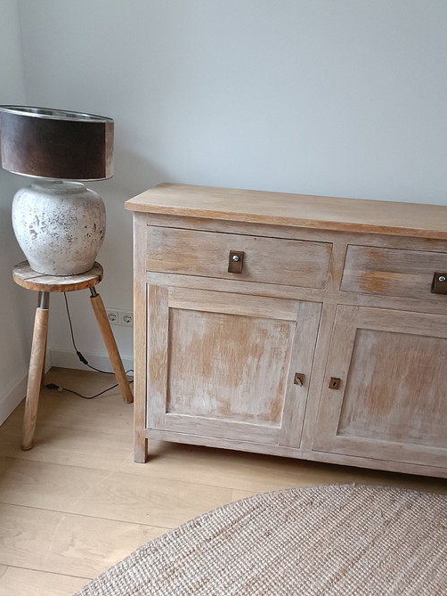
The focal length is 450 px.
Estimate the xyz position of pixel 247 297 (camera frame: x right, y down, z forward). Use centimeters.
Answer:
(7, 0, 129)

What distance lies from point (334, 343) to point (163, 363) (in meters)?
0.52

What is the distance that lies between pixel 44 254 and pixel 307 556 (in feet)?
3.75

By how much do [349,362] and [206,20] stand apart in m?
1.18

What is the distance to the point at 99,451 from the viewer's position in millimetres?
1575

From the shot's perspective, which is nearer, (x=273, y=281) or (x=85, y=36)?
(x=273, y=281)

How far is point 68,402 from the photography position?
1.81 metres

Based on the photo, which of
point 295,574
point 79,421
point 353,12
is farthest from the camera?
point 79,421

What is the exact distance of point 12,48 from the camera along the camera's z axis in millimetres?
1527

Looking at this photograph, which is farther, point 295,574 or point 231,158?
point 231,158

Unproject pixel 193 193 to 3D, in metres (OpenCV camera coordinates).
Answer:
(-0.09, -0.33, 1.43)

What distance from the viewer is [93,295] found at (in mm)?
1590

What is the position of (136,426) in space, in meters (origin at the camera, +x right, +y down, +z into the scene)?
(-0.29, 0.42, 1.49)

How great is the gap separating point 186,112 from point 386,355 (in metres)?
1.05

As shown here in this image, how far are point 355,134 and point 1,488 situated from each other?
5.30ft

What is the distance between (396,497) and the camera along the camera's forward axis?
1.44 meters

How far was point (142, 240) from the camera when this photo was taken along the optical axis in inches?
50.0

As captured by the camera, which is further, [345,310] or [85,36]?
[85,36]

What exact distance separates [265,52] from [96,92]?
0.60 meters

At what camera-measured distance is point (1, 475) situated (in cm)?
145

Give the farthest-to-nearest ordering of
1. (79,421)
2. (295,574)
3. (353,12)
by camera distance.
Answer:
(79,421) → (353,12) → (295,574)

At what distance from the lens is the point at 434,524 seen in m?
1.36

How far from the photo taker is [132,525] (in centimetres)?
131
